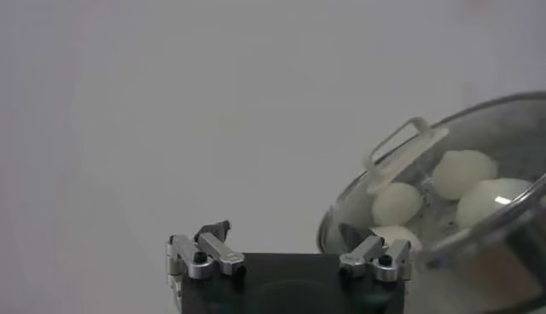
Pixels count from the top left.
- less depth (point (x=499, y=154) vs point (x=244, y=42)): point (x=499, y=154)
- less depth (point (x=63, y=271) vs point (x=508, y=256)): point (x=508, y=256)
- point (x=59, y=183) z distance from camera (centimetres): 60
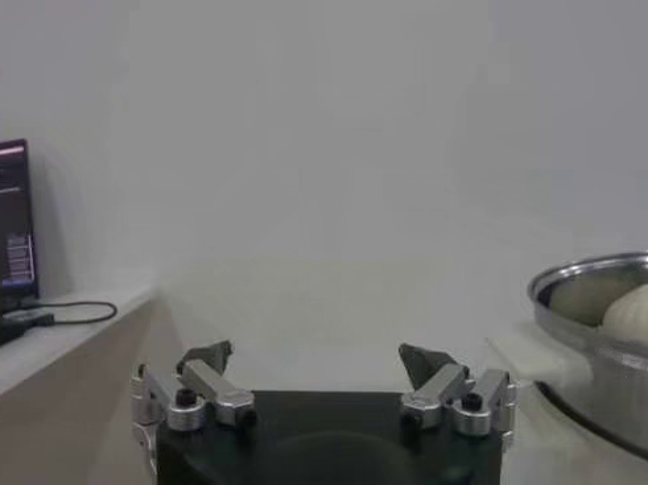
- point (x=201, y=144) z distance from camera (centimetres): 65
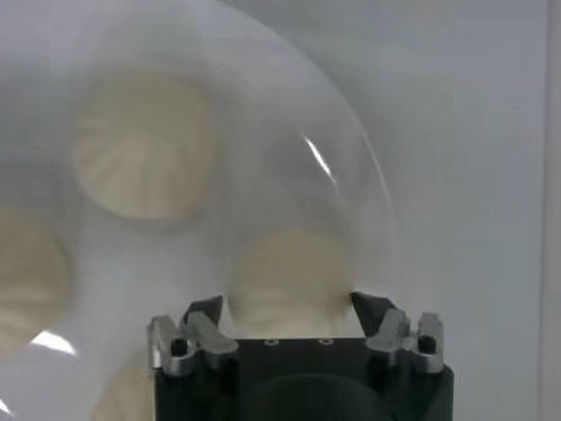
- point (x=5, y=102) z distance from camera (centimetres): 19
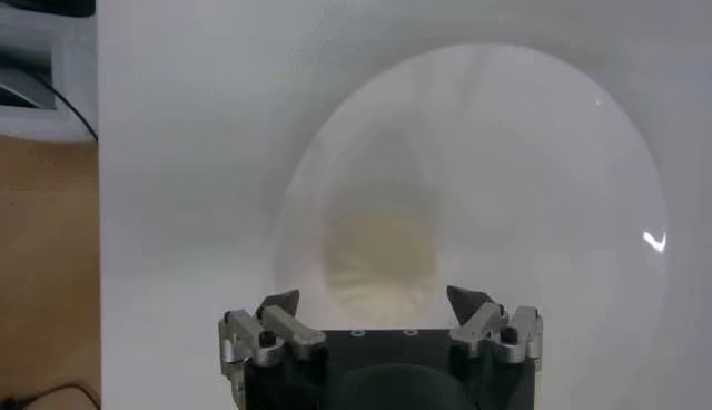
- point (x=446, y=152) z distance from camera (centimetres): 27
